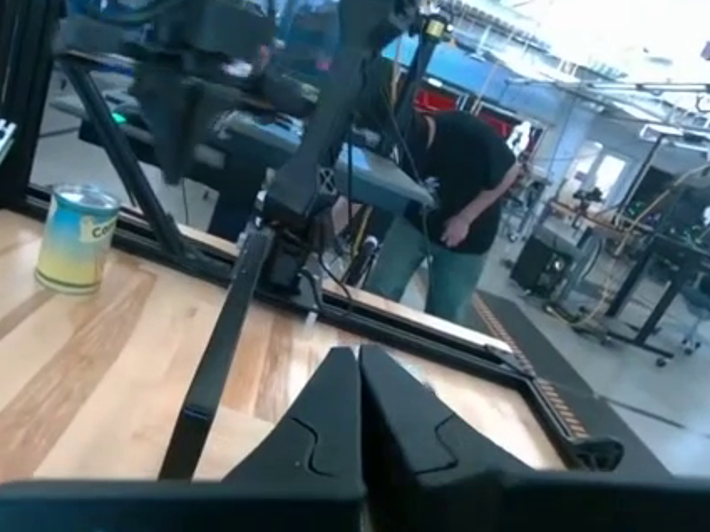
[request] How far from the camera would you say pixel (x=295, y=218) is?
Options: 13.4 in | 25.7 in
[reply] 25.7 in
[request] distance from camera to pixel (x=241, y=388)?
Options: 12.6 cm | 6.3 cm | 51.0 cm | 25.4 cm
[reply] 51.0 cm
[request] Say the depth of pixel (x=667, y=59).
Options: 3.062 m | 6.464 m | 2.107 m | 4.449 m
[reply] 4.449 m
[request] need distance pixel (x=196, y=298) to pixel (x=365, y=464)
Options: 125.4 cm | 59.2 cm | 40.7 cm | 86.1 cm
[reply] 59.2 cm
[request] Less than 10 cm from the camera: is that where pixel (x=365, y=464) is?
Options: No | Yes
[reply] Yes
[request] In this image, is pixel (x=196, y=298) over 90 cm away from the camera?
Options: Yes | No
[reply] No
